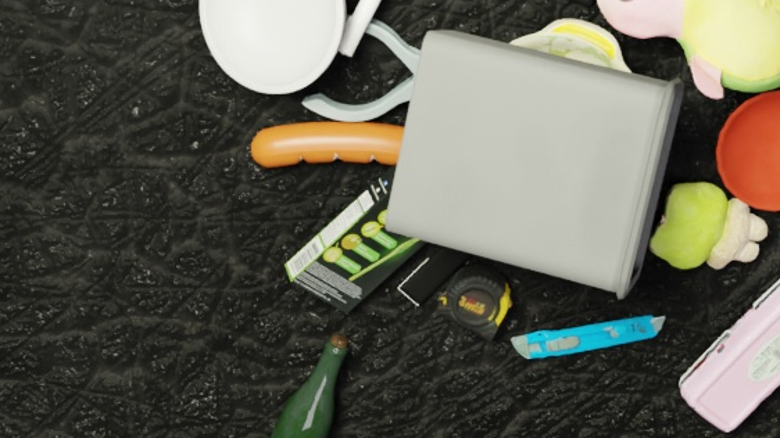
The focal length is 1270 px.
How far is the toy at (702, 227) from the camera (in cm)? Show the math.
Opposite edges: (651, 236), (768, 235)
Physical size ≈ 11.6 cm
Size in pixels = sqrt((768 - 651)^2 + (236 - 235)^2) = 117 px
Depth = focal length * physical size / size in pixels = 1270 * 11.6 / 117 = 125.9 cm
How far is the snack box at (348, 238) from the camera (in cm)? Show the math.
Opposite edges: (288, 278), (391, 184)
Physical size ≈ 13.4 cm
Size in pixels = sqrt((391 - 288)^2 + (278 - 184)^2) = 139 px
Depth = focal length * physical size / size in pixels = 1270 * 13.4 / 139 = 122.4 cm
